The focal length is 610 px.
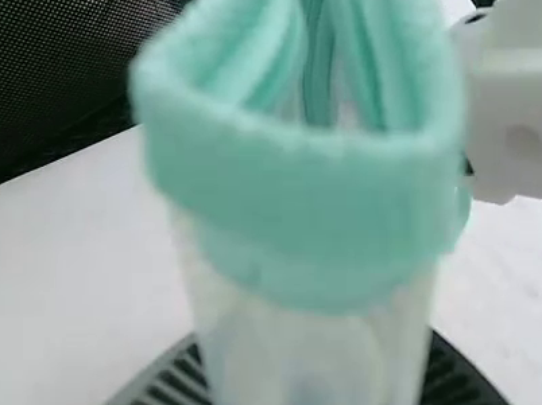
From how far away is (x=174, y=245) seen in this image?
358mm

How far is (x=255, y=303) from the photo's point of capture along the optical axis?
0.113 metres

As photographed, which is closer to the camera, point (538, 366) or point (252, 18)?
point (252, 18)

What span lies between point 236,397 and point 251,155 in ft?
0.173

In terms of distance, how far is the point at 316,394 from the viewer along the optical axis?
0.381ft

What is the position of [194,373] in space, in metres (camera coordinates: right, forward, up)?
(-0.017, 0.139, -0.038)

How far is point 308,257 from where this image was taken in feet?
0.342

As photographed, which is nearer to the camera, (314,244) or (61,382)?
(314,244)

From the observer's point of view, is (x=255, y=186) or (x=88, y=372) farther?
(x=88, y=372)

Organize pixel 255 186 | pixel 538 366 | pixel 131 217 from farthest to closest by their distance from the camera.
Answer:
1. pixel 131 217
2. pixel 538 366
3. pixel 255 186

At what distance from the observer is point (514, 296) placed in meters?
0.267

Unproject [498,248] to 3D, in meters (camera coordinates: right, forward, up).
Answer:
(0.110, 0.287, -0.022)

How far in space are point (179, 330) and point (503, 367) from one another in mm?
156

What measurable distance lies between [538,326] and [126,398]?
18.8cm

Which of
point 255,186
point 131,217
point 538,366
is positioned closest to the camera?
point 255,186

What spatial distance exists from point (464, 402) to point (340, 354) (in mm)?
31

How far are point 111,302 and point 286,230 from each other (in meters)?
0.259

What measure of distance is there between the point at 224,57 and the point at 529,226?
22.5cm

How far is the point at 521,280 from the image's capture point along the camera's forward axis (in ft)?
0.890

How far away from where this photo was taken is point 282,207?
10.1 cm

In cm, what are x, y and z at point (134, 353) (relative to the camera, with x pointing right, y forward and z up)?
(-6.7, 31.1, -7.4)

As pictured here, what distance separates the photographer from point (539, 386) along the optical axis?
23.5cm

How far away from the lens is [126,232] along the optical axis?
1.245 feet
